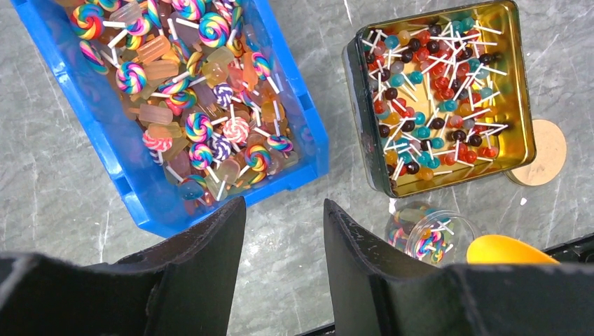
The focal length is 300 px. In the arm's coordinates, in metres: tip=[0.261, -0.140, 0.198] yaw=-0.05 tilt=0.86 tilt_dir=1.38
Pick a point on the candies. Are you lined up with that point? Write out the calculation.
Candies: pixel (203, 133)
Spot straight below the gripper: (266, 182)
Gap right in the image ≈ -0.058 m
Gap up in the image ≈ 0.044 m
Image right, in the arm's axes = (cos(yaw), sin(yaw)) = (cos(-0.05), sin(-0.05)) = (0.999, -0.050)
Image up, in the arm's axes = (-sin(yaw), cos(yaw)) = (0.050, 0.999)
Move = gap right · image right + gap up · image up = -0.058 · (0.999, -0.050) + 0.044 · (0.050, 0.999) = (-0.056, 0.047) m
New position = tip + move = (0.261, -0.140) + (-0.056, 0.047) = (0.205, -0.093) m
Length of the move = √((-0.056)² + 0.047²) = 0.073 m
Lined up (within 0.02 m)? 0.073 ≥ 0.02, so no
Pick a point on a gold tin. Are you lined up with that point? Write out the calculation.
Gold tin: pixel (520, 105)
Spot straight below the gripper: (266, 182)
Gap right in the image ≈ 0.272 m
Gap up in the image ≈ 0.084 m
Image right, in the arm's axes = (cos(yaw), sin(yaw)) = (cos(-0.05), sin(-0.05)) = (0.999, -0.050)
Image up, in the arm's axes = (-sin(yaw), cos(yaw)) = (0.050, 0.999)
Move = gap right · image right + gap up · image up = 0.272 · (0.999, -0.050) + 0.084 · (0.050, 0.999) = (0.276, 0.070) m
New position = tip + move = (0.261, -0.140) + (0.276, 0.070) = (0.537, -0.070) m
Length of the move = √(0.276² + 0.070²) = 0.285 m
Lined up (within 0.02 m)? 0.285 ≥ 0.02, so no
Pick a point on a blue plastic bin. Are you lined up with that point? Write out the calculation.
Blue plastic bin: pixel (87, 105)
Spot straight below the gripper: (266, 182)
Gap right in the image ≈ -0.125 m
Gap up in the image ≈ 0.056 m
Image right, in the arm's axes = (cos(yaw), sin(yaw)) = (cos(-0.05), sin(-0.05)) = (0.999, -0.050)
Image up, in the arm's axes = (-sin(yaw), cos(yaw)) = (0.050, 0.999)
Move = gap right · image right + gap up · image up = -0.125 · (0.999, -0.050) + 0.056 · (0.050, 0.999) = (-0.122, 0.062) m
New position = tip + move = (0.261, -0.140) + (-0.122, 0.062) = (0.139, -0.078) m
Length of the move = √((-0.122)² + 0.062²) = 0.137 m
Lined up (within 0.02 m)? 0.137 ≥ 0.02, so no
